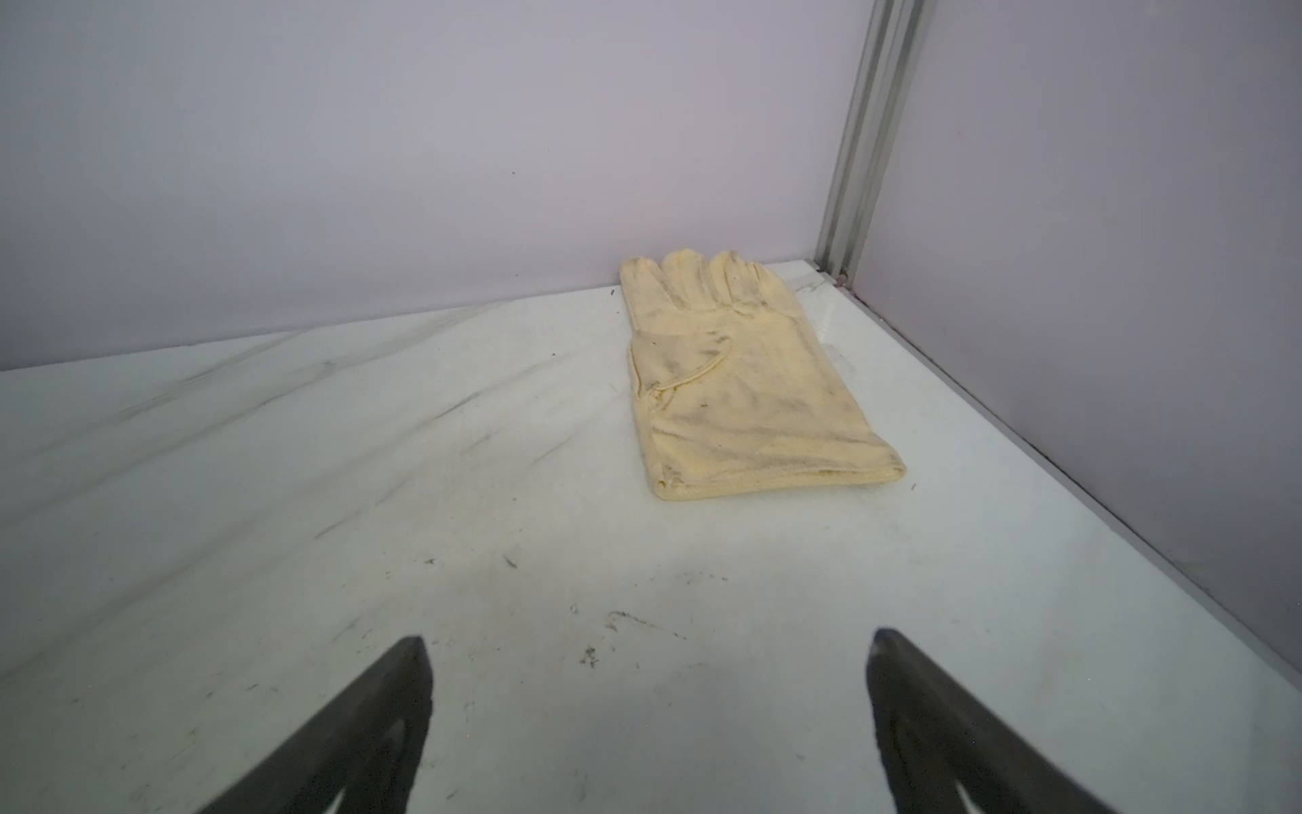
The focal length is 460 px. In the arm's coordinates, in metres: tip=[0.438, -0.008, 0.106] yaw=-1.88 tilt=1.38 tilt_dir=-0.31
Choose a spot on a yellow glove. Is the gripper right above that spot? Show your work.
Yellow glove: pixel (748, 394)
Going straight down, the gripper lands at: (646, 793)
Offset right in the image ≈ 0.062 m
Offset up in the image ≈ 0.180 m
Image right, in the arm's axes = (cos(yaw), sin(yaw)) = (cos(-1.88), sin(-1.88)) = (-0.304, -0.953)
Image up, in the arm's axes = (-sin(yaw), cos(yaw)) = (0.953, -0.304)
Move = offset right × image right + offset up × image up = 0.062 × (-0.304, -0.953) + 0.180 × (0.953, -0.304) = (0.153, -0.114) m
New position = tip + move = (0.438, -0.008) + (0.153, -0.114) = (0.591, -0.122) m
Length of the move = √(0.153² + (-0.114)²) = 0.191 m
Lined up (within 0.02 m)? 0.191 ≥ 0.02, so no
